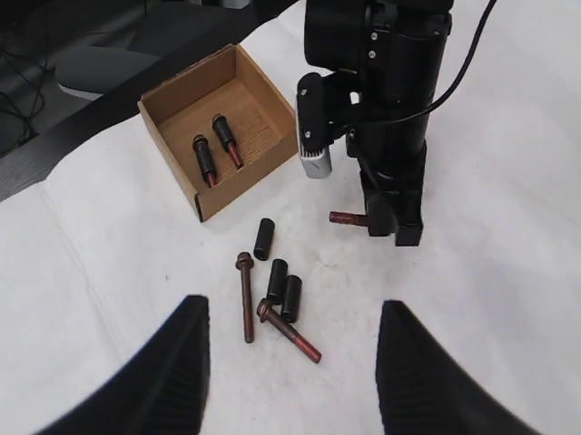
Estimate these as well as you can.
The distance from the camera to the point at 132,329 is 389mm.
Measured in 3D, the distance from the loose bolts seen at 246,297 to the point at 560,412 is 257mm.
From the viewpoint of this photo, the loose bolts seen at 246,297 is 393mm away.
